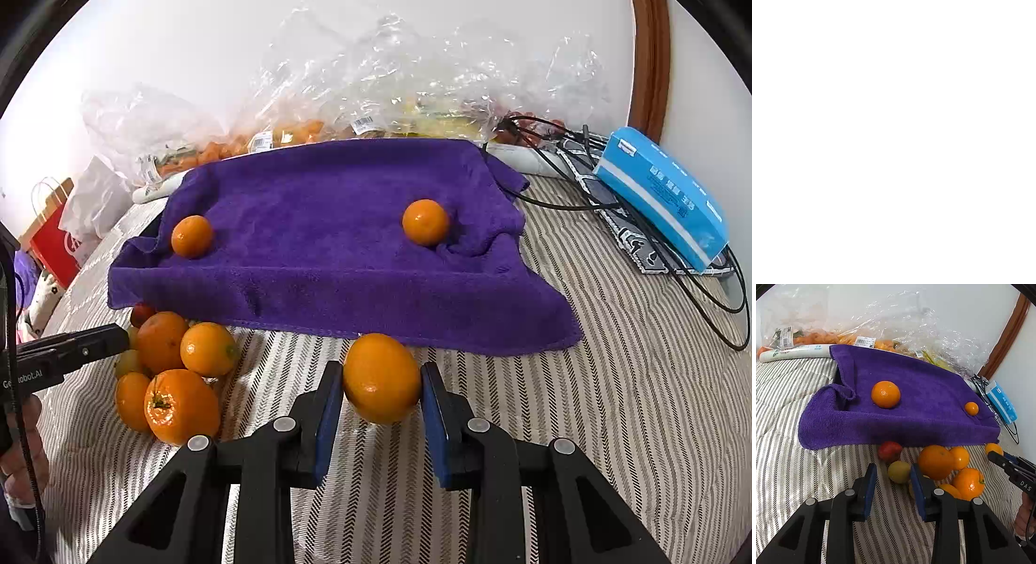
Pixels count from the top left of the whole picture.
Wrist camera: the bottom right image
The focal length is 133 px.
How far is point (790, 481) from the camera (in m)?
0.096
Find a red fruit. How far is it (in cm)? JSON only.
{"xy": [890, 451], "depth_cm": 13.4}
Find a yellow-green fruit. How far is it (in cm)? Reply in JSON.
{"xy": [899, 471], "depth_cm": 12.4}
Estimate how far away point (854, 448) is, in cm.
14.4
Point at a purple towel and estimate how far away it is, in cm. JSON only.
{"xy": [917, 396], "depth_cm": 23.8}
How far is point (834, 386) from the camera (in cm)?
13.4
